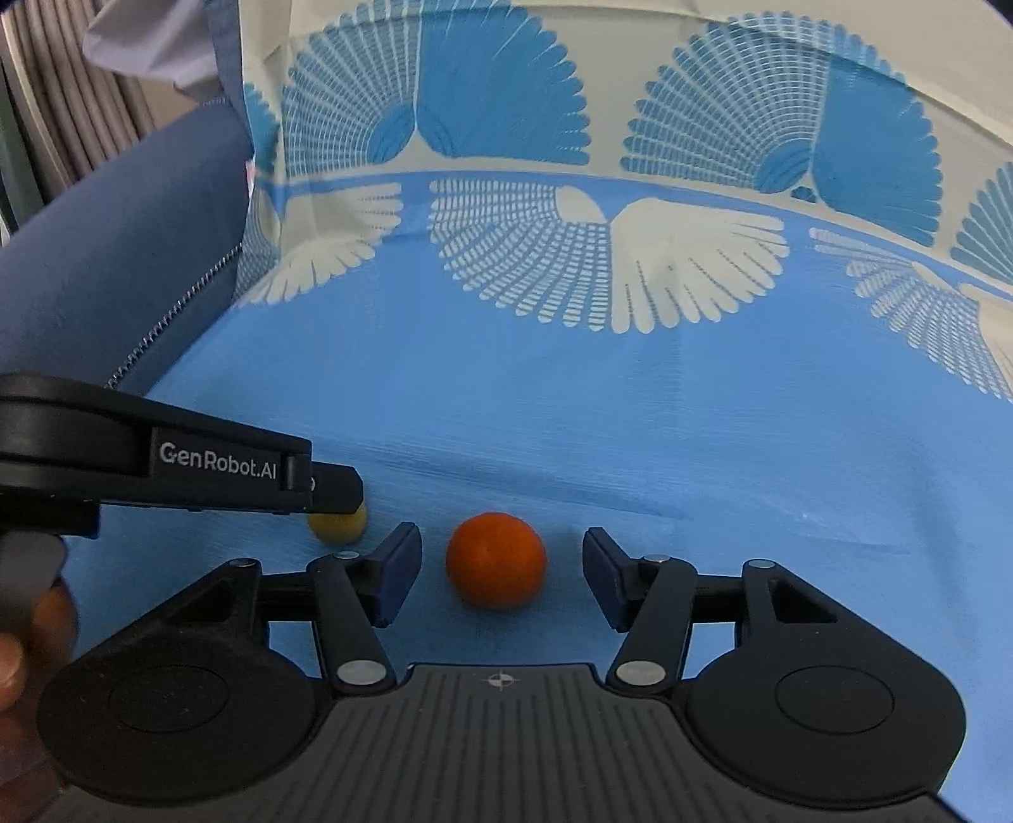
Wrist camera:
If the small yellow fruit near (335,530) were shoved sideways into the orange near (497,561), which side of the small yellow fruit near (335,530) would take the hit, right or left, as the camera sees it?
right

With x increasing to the right across the image, is the x-coordinate of the small yellow fruit near (335,530) greater than that of the orange near (497,561)?
no

